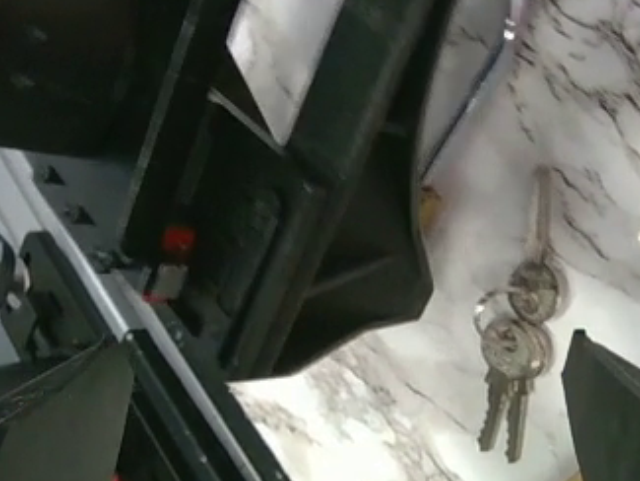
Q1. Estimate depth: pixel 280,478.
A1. ~31.5 cm

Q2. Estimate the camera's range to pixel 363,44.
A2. ~14.9 cm

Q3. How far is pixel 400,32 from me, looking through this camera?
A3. ~14.3 cm

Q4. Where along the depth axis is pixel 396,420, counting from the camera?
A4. ~26.3 cm

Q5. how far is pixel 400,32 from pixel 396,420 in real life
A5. ~15.7 cm

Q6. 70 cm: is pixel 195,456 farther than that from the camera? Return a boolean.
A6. False

